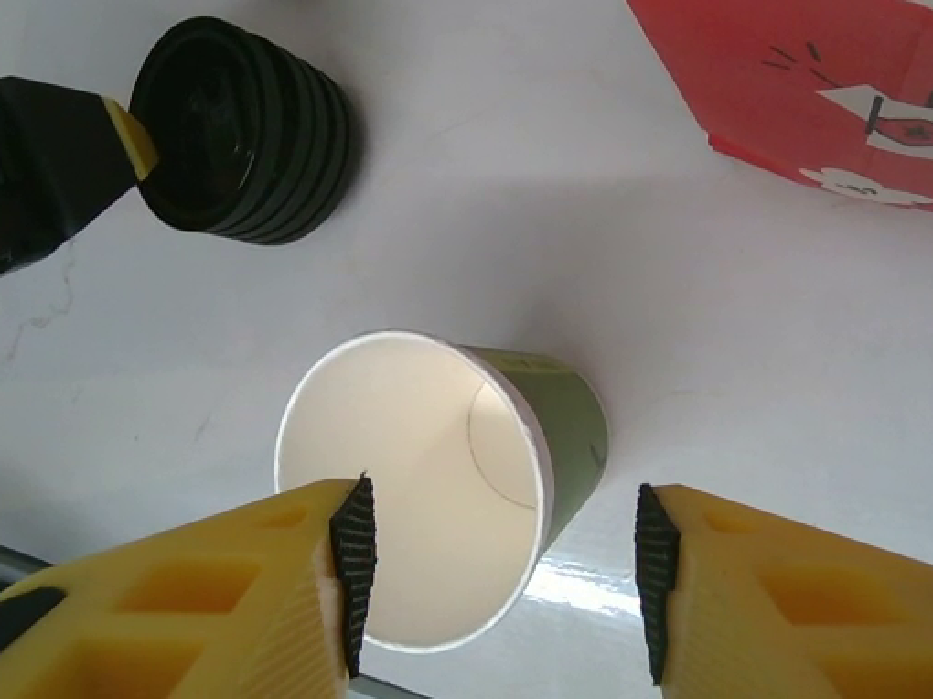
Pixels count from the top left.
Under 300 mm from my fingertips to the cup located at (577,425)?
yes
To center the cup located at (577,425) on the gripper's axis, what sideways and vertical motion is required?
right: 25 mm, then down: 85 mm
